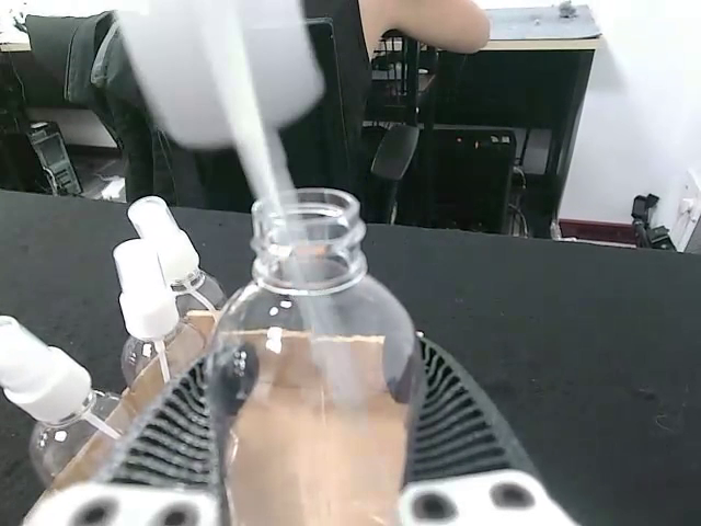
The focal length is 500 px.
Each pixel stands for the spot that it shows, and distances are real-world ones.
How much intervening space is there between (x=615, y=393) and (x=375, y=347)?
25.7 cm

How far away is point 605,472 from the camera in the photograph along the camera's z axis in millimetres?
260

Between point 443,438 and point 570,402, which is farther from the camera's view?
point 570,402

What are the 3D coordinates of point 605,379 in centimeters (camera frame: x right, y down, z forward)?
(16.1, 7.5, 30.8)

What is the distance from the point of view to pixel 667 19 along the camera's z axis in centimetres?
132.1

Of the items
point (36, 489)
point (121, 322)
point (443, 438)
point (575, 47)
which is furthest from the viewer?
point (575, 47)

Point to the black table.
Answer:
[570,318]

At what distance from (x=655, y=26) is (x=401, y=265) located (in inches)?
54.34

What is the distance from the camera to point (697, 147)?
1.380 metres

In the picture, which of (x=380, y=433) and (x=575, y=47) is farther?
(x=575, y=47)

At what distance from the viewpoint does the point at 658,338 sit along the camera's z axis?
33.1cm

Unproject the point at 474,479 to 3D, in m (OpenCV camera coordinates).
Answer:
(0.021, 0.035, 0.079)

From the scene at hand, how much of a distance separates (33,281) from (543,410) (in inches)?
16.33

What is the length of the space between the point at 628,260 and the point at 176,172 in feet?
2.000

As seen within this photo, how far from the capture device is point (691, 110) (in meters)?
1.365

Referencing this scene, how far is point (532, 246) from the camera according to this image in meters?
0.424

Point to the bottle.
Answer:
(312, 330)

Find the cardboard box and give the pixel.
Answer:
(198, 324)

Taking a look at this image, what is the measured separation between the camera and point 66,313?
1.283ft

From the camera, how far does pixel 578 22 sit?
1.507 metres
